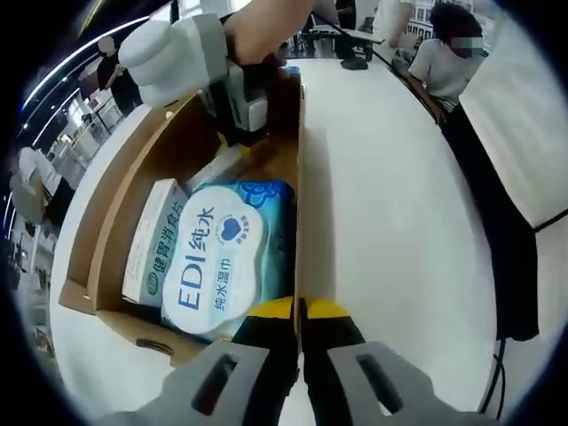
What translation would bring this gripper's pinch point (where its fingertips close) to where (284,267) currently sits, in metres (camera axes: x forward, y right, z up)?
(0.003, -0.005, 0.015)

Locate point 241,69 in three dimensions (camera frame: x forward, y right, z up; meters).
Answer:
(0.106, -0.040, 0.111)

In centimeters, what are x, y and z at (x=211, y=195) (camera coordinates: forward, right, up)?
(13.5, -6.4, 1.6)

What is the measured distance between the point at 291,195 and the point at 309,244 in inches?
2.13

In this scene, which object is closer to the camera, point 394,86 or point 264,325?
point 264,325

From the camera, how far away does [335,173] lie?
219 millimetres

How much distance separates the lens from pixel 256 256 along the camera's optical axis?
112 mm

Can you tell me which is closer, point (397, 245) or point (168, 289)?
point (168, 289)

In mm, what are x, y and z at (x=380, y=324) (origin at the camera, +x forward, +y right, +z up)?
(136, 77, -97)

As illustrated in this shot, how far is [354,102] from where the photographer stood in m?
0.305

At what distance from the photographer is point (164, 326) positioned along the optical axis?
99 mm

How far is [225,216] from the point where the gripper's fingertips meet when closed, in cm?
6.8

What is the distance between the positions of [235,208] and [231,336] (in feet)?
0.286

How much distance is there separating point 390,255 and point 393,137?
0.638 feet

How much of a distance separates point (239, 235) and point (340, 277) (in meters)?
0.099

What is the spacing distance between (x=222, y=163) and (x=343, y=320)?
0.191 meters

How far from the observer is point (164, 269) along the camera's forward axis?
13.0 centimetres

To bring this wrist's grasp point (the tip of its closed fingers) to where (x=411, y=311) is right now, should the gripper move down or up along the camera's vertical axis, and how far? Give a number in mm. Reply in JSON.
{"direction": "down", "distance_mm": 40}

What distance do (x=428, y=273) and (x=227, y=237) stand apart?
19.0 centimetres

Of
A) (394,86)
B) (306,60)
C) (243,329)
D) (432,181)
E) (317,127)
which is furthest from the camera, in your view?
(306,60)

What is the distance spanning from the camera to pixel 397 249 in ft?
0.551

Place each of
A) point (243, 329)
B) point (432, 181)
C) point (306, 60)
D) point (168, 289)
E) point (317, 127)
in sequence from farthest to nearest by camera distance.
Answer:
point (306, 60) > point (317, 127) > point (432, 181) > point (168, 289) > point (243, 329)

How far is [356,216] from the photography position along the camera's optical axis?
0.624 ft

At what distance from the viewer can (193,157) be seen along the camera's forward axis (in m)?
0.207

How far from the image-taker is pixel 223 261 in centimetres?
11.0

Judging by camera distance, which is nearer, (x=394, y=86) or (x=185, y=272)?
(x=185, y=272)

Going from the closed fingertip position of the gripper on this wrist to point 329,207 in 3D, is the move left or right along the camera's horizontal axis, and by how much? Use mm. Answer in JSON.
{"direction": "right", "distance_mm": 40}
